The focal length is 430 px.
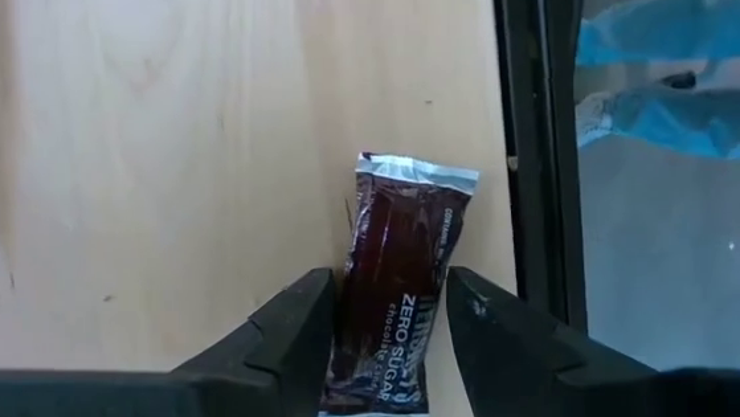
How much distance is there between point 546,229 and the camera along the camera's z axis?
0.109 m

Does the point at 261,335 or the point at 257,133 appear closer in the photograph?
the point at 261,335

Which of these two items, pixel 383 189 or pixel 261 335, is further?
pixel 383 189

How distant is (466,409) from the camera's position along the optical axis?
11.1 centimetres

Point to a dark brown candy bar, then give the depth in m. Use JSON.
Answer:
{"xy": [393, 290], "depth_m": 0.095}

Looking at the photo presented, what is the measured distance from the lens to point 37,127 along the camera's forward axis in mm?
79

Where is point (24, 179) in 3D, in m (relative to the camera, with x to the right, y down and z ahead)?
(-0.067, -0.006, 0.080)

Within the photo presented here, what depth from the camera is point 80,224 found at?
0.272 feet

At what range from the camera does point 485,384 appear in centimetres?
8.2

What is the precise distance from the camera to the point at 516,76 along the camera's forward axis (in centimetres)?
10.1

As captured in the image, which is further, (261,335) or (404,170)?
(404,170)

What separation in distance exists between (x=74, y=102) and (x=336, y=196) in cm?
5.5

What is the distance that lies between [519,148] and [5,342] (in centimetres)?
11.9

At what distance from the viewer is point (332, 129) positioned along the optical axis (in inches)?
3.66

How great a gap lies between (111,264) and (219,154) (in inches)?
1.24

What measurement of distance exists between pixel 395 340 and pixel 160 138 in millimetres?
66

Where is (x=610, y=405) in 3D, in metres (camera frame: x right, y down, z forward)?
(0.027, 0.023, 0.049)

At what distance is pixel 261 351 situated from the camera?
2.48 inches
